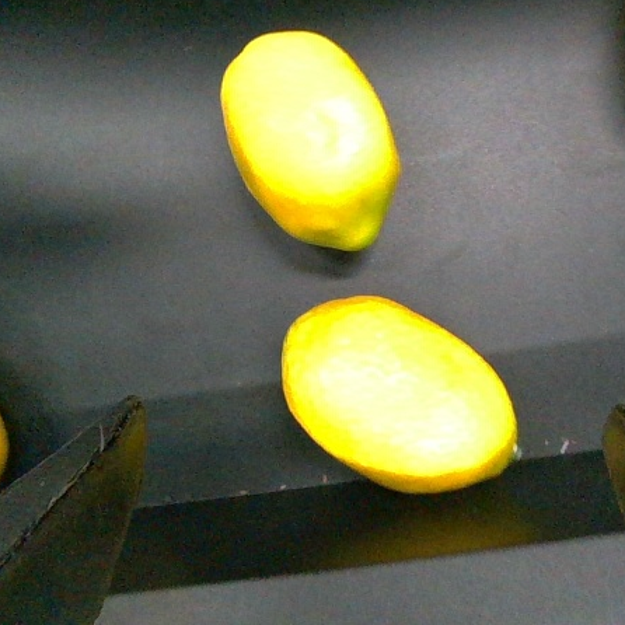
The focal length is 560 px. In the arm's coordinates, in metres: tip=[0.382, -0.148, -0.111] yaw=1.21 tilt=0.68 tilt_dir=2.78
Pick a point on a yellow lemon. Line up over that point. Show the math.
Yellow lemon: pixel (398, 394)
Going straight down, the gripper lands at: (351, 404)
Offset right in the image ~ 0.014 m
Offset up in the image ~ 0.003 m
Image right, in the arm's axes = (cos(yaw), sin(yaw)) = (cos(1.21), sin(1.21)) = (0.353, 0.936)
Image up, in the arm's axes = (-sin(yaw), cos(yaw)) = (-0.936, 0.353)
Move = offset right * image right + offset up * image up = 0.014 * (0.353, 0.936) + 0.003 * (-0.936, 0.353) = (0.002, 0.014) m
Target = tip + move = (0.382, -0.148) + (0.002, 0.014) = (0.384, -0.134) m
Distance to move = sqrt(0.002**2 + 0.014**2) = 0.014 m
Lined up already (within 0.02 m)? 0.014 < 0.02, so yes
